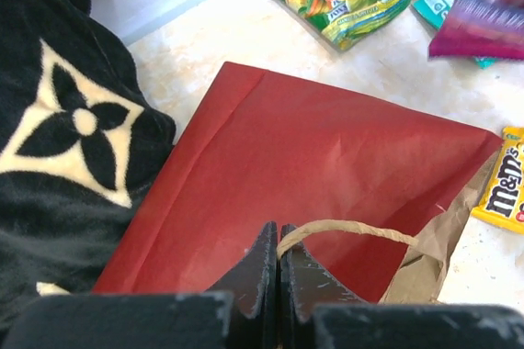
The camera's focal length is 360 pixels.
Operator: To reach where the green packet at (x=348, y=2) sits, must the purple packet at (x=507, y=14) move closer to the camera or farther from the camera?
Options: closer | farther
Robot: farther
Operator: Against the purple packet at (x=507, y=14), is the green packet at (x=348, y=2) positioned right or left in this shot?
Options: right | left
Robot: left
